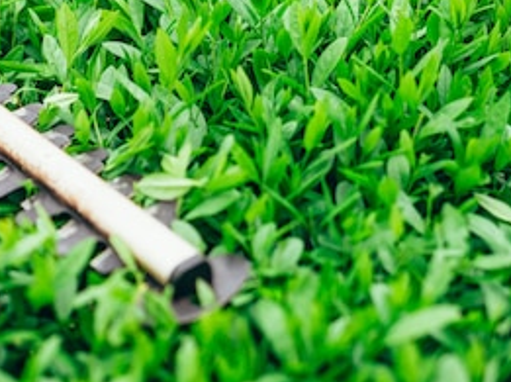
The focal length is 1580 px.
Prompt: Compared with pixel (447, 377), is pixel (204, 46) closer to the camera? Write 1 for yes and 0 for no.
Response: 0

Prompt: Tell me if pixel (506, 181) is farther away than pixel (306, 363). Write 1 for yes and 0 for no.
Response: 1

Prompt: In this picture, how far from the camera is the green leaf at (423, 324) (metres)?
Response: The picture puts the green leaf at (423, 324) at a depth of 0.97 m.

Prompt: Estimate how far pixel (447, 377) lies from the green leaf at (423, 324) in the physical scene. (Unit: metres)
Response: The distance separating the green leaf at (423, 324) and pixel (447, 377) is roughly 0.04 m.

